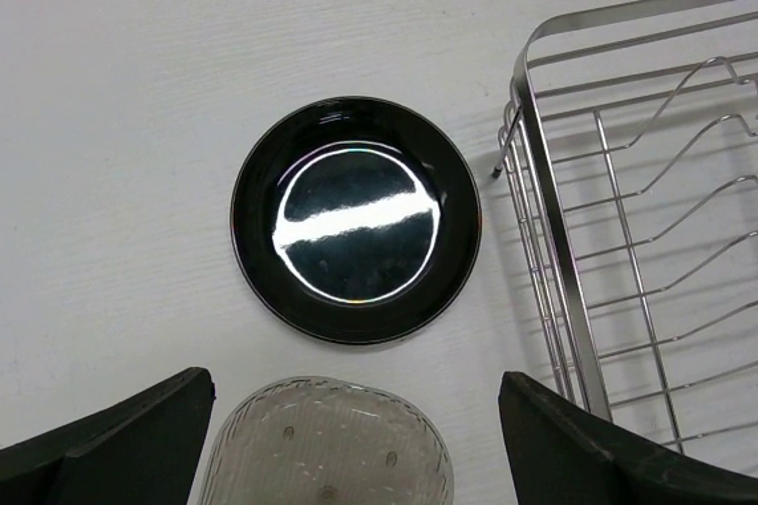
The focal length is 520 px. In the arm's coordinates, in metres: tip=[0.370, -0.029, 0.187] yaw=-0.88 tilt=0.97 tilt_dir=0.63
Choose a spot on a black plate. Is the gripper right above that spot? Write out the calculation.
Black plate: pixel (356, 213)
Where the gripper would land: (339, 374)
Gap right in the image ≈ 0.009 m
Gap up in the image ≈ 0.099 m
Image right, in the arm's axes = (cos(yaw), sin(yaw)) = (cos(-0.88), sin(-0.88)) = (0.637, -0.771)
Image up, in the arm's axes = (-sin(yaw), cos(yaw)) = (0.771, 0.637)
Move = gap right × image right + gap up × image up = 0.009 × (0.637, -0.771) + 0.099 × (0.771, 0.637) = (0.082, 0.056) m
New position = tip + move = (0.370, -0.029) + (0.082, 0.056) = (0.452, 0.027) m
Length of the move = √(0.082² + 0.056²) = 0.099 m
Lined up (within 0.02 m)? 0.099 ≥ 0.02, so no
